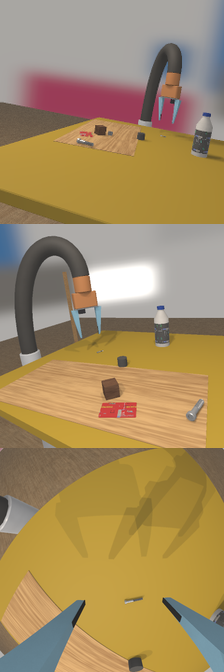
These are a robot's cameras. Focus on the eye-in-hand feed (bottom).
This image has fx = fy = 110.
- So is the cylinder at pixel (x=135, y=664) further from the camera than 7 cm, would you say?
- Yes.
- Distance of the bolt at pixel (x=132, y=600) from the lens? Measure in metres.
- 0.171 m.
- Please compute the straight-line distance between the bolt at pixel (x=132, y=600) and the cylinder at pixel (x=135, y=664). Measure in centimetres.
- 17.8 cm.
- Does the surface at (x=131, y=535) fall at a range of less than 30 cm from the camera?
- Yes.
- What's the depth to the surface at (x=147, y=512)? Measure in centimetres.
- 16.1 cm.
